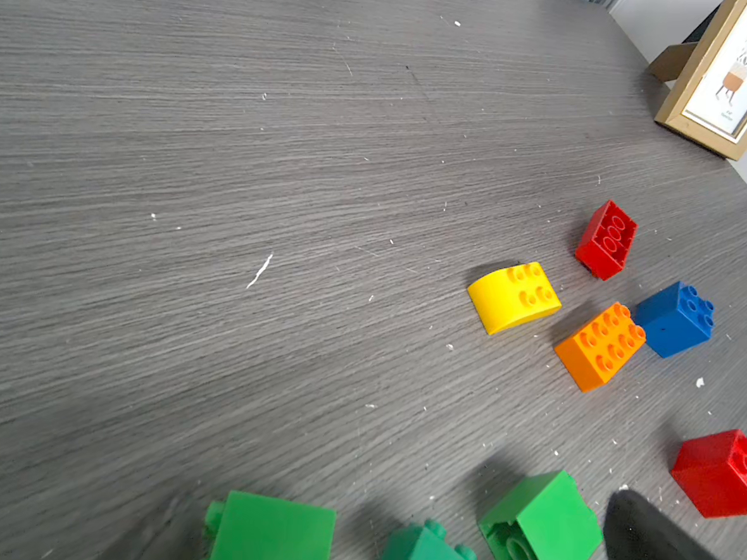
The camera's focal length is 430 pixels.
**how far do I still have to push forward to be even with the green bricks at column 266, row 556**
2.3 centimetres

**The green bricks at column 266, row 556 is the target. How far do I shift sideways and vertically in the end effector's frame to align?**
Left: 4.2 centimetres, down: 5.0 centimetres

